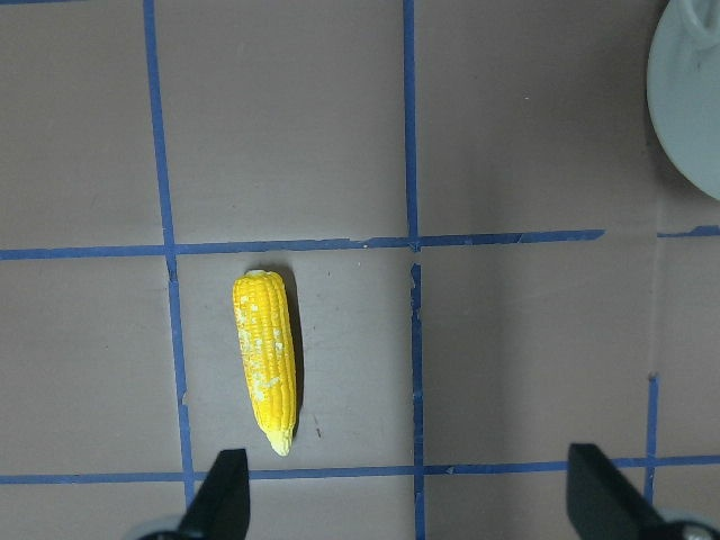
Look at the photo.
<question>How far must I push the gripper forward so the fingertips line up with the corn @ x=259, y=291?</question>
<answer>That'd be 315 mm.</answer>
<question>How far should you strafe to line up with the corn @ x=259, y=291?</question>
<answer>Approximately 109 mm left.</answer>
